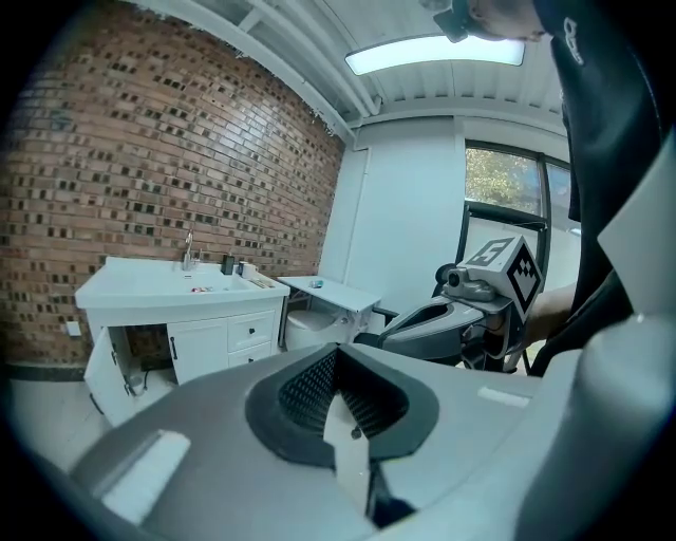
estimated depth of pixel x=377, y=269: 151.0 cm
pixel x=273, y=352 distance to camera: 97.7 cm
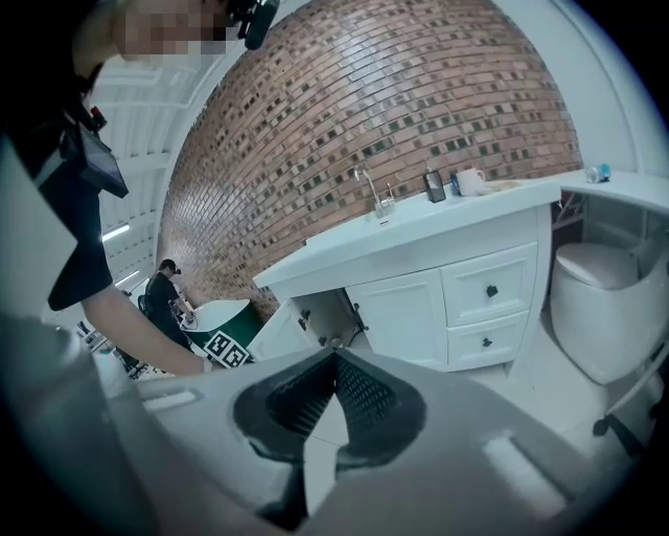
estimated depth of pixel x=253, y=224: 111.3 cm
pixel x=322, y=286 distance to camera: 54.3 cm
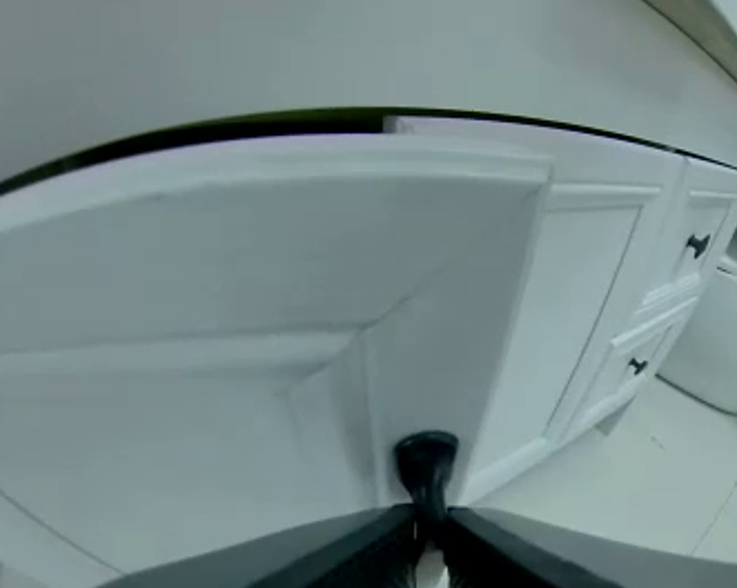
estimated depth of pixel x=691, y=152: 22.6 cm
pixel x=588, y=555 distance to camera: 5.2 cm
